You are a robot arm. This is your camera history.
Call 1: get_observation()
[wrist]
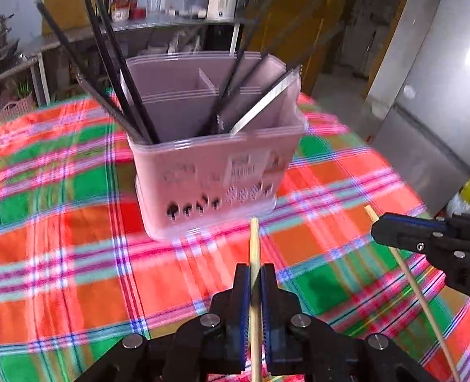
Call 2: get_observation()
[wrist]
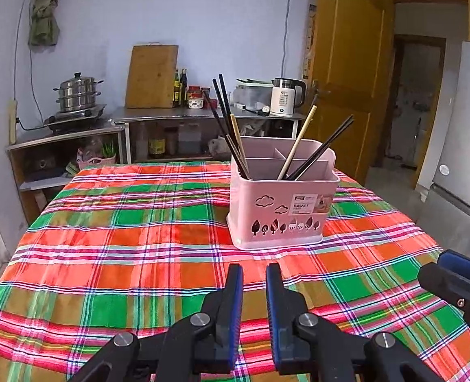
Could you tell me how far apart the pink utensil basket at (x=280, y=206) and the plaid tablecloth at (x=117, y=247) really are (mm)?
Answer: 241 mm
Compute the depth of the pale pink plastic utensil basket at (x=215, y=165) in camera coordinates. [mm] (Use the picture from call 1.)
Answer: 193 mm
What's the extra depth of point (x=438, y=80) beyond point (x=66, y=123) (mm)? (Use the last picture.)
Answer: 923 mm
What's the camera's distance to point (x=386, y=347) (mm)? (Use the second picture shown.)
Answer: 54 mm
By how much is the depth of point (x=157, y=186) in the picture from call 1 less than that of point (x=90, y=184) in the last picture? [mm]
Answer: 339 mm
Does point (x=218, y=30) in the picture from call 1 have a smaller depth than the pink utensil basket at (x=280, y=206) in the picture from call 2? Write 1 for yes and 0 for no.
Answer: 0
